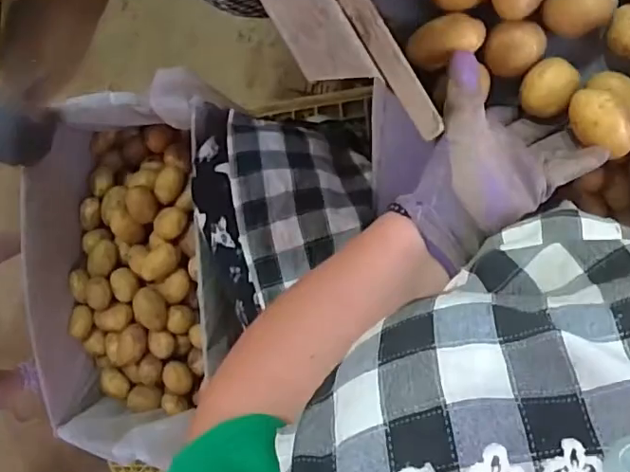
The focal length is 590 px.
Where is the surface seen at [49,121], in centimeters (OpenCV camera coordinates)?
(-36.0, -14.1, 69.5)

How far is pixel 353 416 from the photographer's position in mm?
226

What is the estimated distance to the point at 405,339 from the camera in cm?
24.3

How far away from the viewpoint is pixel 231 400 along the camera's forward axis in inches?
12.12

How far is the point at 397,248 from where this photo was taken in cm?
34.9

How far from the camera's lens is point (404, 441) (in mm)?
204

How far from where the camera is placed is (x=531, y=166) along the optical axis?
0.385m

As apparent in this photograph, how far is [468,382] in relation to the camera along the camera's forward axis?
0.210 metres

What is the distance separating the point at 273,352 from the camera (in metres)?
0.320

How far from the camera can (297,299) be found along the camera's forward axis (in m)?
0.340
